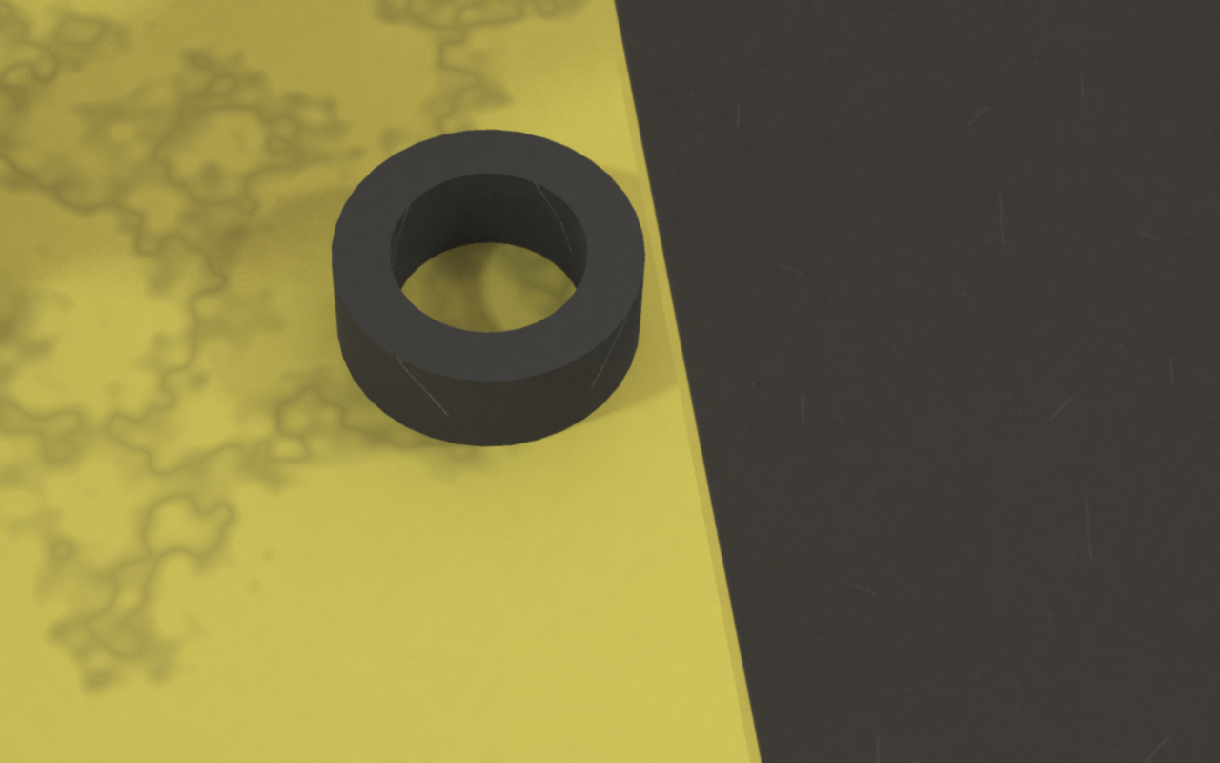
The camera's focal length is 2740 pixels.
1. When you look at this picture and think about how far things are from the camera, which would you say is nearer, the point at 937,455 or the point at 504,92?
point at 504,92
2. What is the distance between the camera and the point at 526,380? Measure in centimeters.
43.0
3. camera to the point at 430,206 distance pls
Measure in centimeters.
45.3
